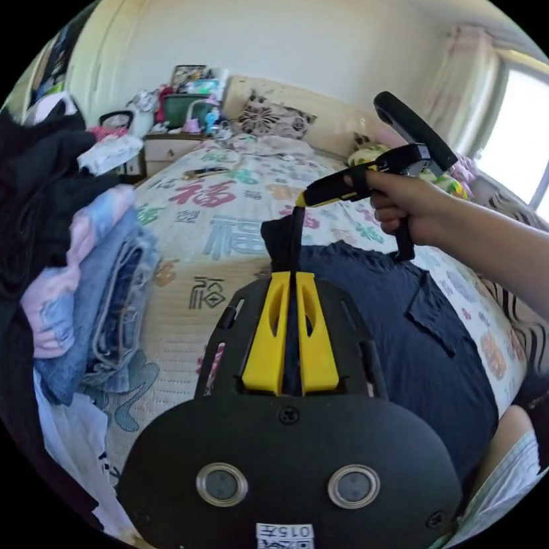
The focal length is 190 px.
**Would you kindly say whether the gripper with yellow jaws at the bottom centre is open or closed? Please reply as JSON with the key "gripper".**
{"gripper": "closed"}

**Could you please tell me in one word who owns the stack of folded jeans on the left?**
Unknown

**Depth reading at the spot near x=397, y=342 (inches)?**
Approx. 10.6 inches

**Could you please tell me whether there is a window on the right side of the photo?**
Yes, there is a window on the right.

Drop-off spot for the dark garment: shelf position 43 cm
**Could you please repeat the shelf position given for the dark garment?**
43 cm

**Camera-wise, the pillow near x=274, y=119 or the bed near x=198, y=256, which is closer?**
The bed

**So how far away from us is the spot at x=357, y=254 in this picture (inches)?**
Approx. 16.3 inches

